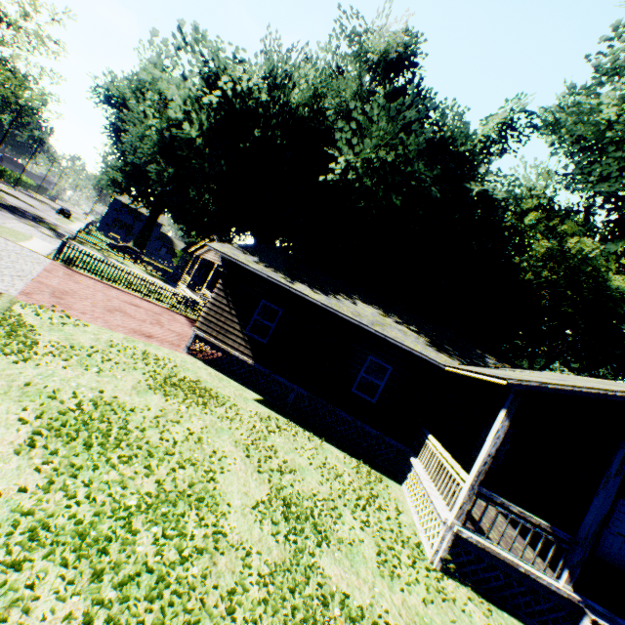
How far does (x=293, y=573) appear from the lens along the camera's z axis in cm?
488

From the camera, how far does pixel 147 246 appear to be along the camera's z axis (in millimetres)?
68688

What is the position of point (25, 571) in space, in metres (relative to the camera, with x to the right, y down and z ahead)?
(-2.91, 2.63, 3.17)

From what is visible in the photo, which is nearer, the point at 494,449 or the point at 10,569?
the point at 10,569

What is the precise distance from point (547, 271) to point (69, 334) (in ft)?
90.4

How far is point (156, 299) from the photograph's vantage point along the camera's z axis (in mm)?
21141

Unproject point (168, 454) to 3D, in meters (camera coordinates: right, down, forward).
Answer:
(-2.82, 2.78, 6.12)

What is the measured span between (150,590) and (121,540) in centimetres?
77

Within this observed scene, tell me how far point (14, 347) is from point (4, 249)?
36.9 feet

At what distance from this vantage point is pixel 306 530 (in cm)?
604

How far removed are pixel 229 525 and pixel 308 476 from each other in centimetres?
342

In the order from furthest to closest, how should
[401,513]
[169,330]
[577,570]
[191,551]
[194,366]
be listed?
[169,330]
[194,366]
[401,513]
[577,570]
[191,551]

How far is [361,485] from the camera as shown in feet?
30.7

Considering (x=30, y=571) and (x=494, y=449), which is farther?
(x=494, y=449)

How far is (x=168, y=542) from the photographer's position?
4.29 m

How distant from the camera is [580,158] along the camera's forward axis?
2166cm

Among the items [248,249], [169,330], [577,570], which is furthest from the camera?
[169,330]

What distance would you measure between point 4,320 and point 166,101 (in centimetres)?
1836

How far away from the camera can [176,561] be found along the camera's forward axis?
13.5 feet

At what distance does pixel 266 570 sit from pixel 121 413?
431 cm

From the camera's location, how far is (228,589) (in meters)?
4.05

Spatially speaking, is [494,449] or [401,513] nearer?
[494,449]

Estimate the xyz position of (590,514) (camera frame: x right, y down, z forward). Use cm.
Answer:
(610, 443, 686)
